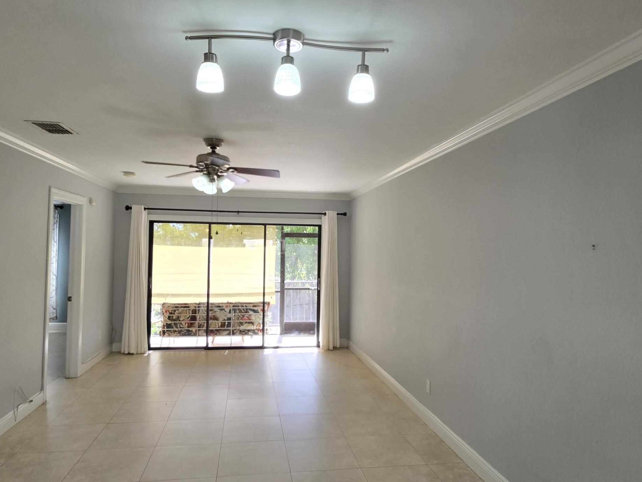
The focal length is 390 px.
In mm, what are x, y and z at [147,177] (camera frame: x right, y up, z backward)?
(-2217, 808, -4925)

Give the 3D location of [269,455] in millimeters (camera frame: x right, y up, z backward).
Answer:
(-395, -1610, -2958)

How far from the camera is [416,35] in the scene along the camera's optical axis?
1.65 metres

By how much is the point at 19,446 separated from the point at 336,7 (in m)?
3.72

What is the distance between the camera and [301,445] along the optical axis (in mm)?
3121

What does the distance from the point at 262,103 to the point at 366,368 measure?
156 inches

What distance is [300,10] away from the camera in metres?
1.47

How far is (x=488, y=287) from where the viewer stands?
8.91ft

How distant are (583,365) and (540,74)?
4.71 feet

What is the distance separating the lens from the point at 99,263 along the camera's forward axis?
5.19 meters

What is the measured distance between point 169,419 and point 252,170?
92.6 inches

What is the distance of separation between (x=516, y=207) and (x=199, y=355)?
4.82 metres

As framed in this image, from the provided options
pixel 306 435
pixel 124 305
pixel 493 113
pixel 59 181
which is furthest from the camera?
pixel 124 305

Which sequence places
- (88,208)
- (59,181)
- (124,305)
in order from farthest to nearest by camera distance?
(124,305)
(88,208)
(59,181)

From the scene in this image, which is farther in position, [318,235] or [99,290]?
[318,235]

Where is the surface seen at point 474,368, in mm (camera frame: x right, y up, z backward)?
(1077, -905, -2851)

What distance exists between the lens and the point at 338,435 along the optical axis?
130 inches

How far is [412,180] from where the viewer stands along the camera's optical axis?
4007mm

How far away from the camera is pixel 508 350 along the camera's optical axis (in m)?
2.50

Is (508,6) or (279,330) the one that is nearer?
(508,6)

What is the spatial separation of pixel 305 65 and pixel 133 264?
4.74 metres

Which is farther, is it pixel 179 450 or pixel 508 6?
pixel 179 450

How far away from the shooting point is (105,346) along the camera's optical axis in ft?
18.2
